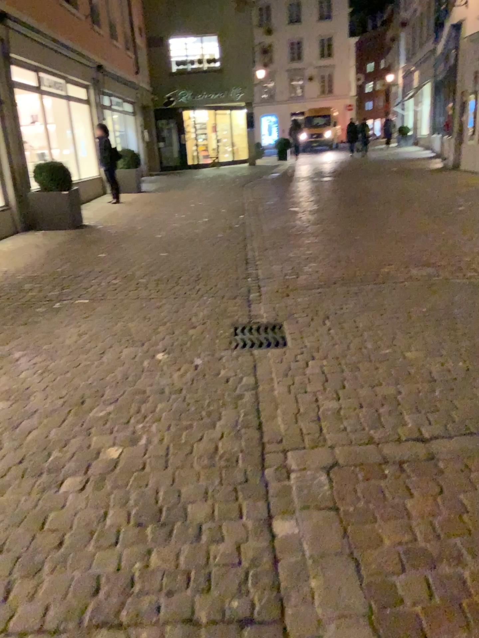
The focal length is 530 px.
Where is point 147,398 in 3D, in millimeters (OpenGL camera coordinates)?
(-492, -468, -2855)

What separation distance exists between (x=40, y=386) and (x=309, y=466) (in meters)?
1.66

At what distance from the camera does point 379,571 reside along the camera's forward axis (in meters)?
1.67

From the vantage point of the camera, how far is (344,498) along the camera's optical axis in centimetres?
201

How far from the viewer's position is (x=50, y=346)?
11.8 ft

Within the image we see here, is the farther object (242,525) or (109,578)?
(242,525)

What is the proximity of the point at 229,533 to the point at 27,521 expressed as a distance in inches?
29.6

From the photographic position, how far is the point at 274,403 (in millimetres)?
2752

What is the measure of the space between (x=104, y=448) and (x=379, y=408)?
1333mm

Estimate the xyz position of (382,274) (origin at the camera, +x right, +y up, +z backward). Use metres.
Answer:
(1.33, 0.35, -4.92)

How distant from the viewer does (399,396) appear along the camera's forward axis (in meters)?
2.74

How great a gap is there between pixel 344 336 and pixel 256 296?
1.14m

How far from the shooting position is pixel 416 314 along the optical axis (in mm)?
3893

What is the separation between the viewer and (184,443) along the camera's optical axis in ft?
7.91

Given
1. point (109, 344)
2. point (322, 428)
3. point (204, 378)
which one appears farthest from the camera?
point (109, 344)

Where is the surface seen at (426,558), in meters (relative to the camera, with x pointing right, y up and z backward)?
(0.60, -0.79, -1.70)

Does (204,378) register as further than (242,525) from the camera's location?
Yes

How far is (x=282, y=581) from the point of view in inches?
65.3

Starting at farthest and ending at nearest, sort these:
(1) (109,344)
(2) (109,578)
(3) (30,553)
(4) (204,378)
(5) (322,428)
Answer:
(1) (109,344), (4) (204,378), (5) (322,428), (3) (30,553), (2) (109,578)

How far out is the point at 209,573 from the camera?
1.69 meters

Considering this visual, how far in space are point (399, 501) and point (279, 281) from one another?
310cm

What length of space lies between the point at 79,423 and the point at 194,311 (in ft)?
5.84

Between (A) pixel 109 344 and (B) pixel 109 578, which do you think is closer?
(B) pixel 109 578
